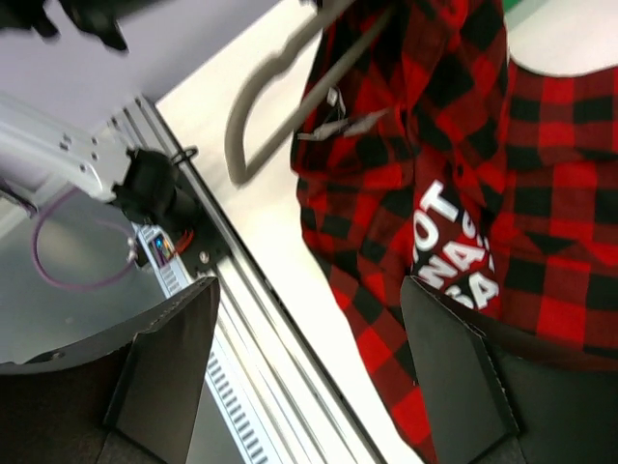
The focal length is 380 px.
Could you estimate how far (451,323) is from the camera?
97 mm

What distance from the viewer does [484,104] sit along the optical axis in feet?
1.15

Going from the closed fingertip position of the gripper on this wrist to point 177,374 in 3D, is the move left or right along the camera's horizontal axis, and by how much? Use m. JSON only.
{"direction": "left", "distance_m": 0.036}

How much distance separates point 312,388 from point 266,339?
0.274 feet

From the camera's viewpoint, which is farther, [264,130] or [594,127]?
[264,130]

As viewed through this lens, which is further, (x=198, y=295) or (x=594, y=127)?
(x=594, y=127)

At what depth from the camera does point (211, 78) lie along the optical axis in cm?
67.8

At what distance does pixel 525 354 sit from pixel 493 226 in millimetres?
402

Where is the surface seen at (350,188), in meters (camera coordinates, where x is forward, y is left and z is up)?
(0.460, -0.045, 0.057)

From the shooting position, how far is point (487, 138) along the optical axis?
1.224ft

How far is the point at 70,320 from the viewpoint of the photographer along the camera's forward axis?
583 millimetres

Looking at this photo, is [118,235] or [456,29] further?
[118,235]

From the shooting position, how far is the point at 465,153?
37.5cm

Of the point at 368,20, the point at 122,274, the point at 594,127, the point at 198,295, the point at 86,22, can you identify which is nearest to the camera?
the point at 198,295

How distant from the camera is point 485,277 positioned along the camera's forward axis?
375mm

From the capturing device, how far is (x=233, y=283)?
51.9cm

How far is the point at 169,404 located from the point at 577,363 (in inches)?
3.70

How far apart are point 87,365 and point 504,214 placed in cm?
46.0

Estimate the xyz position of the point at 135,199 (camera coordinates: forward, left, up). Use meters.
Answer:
(0.443, 0.209, 0.043)

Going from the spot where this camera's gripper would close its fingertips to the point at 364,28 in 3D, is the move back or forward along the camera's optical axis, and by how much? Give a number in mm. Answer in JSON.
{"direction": "forward", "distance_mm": 148}

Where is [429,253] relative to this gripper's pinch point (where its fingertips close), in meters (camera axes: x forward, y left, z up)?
(0.223, -0.116, 0.002)

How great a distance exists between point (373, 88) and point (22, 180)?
68.8 centimetres

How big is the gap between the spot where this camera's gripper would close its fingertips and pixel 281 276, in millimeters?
355

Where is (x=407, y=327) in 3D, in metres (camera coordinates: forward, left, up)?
(0.143, -0.036, -0.034)

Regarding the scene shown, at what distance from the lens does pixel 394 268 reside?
0.42 metres

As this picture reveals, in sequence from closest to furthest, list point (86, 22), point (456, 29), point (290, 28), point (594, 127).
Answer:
point (86, 22) → point (456, 29) → point (594, 127) → point (290, 28)

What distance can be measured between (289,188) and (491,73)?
0.29 m
